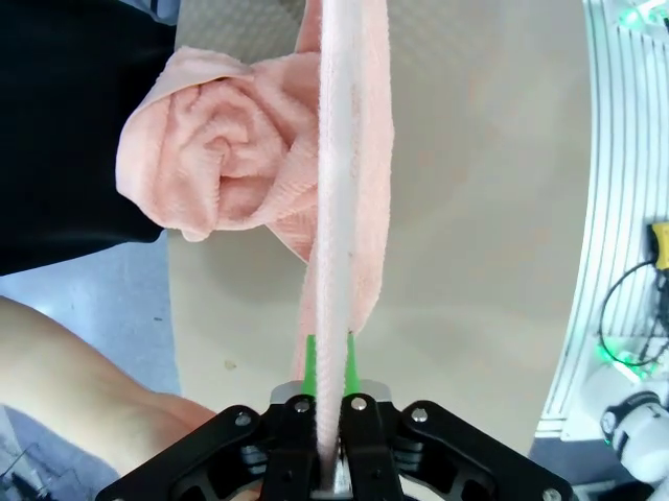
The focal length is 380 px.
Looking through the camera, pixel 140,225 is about fifty-three centimetres away.
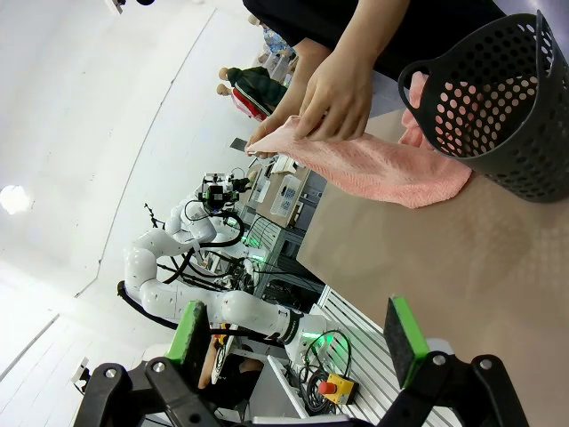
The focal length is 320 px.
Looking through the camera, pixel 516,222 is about forty-three centimetres away.
